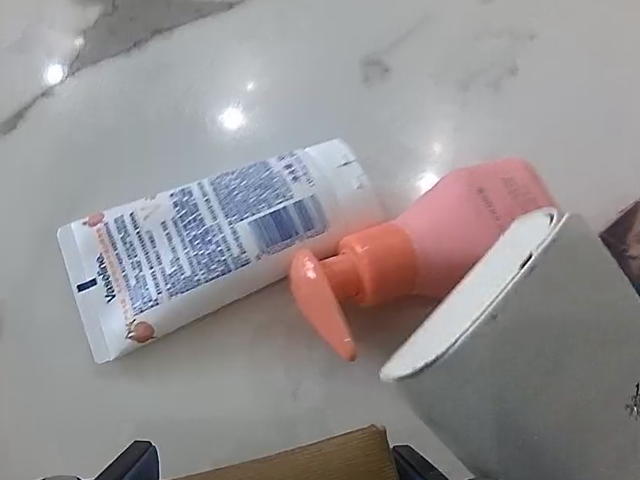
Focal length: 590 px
Would taping a card over the left half of the image leave the white cylindrical tube at x=149, y=264 mostly uncovered?
Answer:
no
Suppose a hand passes sideways just in front of the lens, blocking the white cylindrical tube at x=149, y=264 earlier than the barcode label at x=295, y=222. From which side, right or left, did it enter?
Answer:
left
